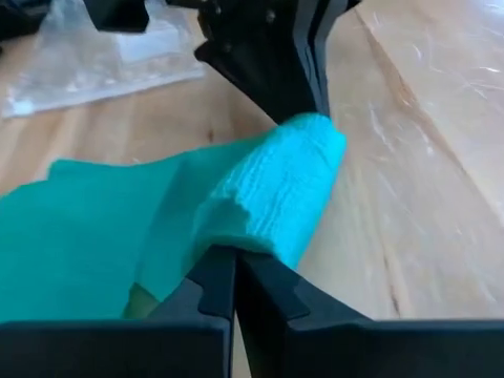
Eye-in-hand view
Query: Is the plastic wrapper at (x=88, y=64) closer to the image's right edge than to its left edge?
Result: No
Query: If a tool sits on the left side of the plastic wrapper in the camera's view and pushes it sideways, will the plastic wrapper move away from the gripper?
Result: No
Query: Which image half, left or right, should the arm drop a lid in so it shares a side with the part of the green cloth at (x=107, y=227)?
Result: Left
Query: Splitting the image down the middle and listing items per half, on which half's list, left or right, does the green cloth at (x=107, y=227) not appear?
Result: Right
